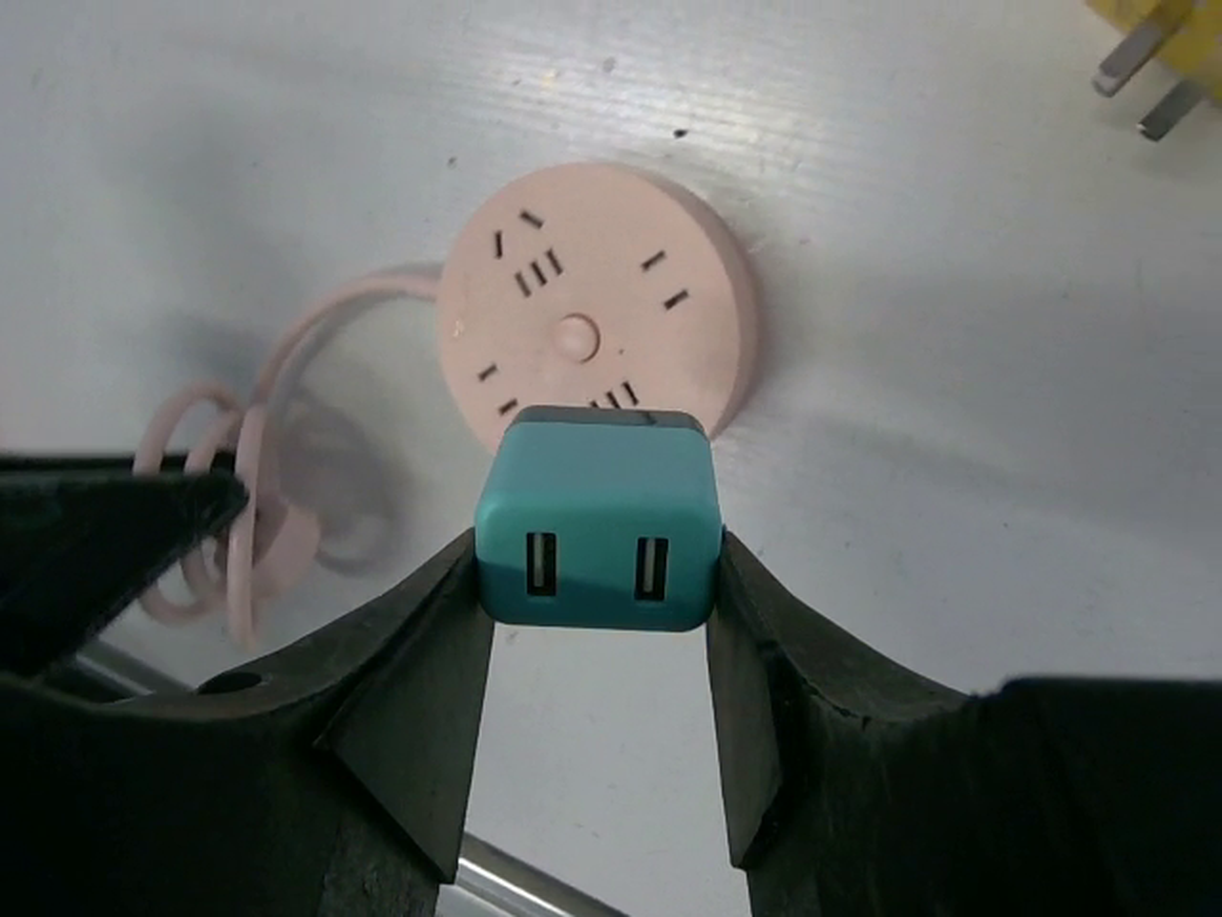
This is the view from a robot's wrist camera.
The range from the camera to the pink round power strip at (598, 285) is 8.6 inches.
